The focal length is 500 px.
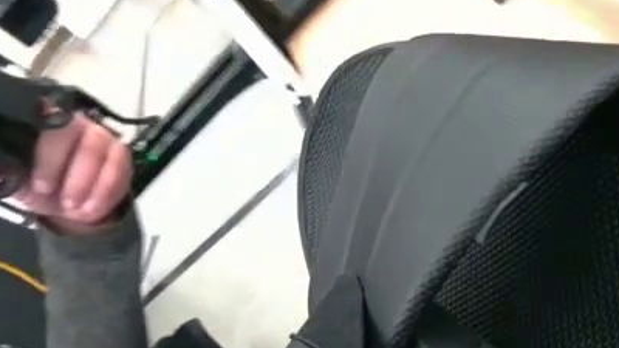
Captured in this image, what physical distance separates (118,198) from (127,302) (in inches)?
4.96

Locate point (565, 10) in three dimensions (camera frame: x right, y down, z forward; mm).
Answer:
(149, -95, 293)

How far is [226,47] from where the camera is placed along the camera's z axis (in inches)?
22.29

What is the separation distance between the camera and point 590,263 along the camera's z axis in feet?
0.442

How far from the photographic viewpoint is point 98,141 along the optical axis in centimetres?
40.0

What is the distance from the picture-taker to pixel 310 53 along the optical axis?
49.0cm

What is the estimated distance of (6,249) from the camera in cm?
200.0

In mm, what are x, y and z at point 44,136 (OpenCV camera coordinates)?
(-195, -27, 372)

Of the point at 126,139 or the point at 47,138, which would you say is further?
the point at 126,139

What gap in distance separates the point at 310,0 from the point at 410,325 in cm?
49.3

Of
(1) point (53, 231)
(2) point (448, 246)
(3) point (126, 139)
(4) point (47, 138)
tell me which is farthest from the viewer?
(3) point (126, 139)

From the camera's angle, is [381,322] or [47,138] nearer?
[381,322]

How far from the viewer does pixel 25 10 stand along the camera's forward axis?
1.093 feet

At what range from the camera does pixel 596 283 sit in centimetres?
13.3

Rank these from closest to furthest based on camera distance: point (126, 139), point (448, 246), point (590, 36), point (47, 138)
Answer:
1. point (448, 246)
2. point (590, 36)
3. point (47, 138)
4. point (126, 139)

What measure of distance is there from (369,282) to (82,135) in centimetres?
35.5

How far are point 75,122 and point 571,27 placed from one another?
34.4cm

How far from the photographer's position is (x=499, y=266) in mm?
144

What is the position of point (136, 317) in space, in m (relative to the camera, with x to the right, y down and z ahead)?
(-0.177, 0.148, 0.505)

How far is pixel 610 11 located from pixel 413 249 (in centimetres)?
25.8

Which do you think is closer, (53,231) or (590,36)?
(590,36)

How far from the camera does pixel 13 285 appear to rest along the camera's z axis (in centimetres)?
195.0
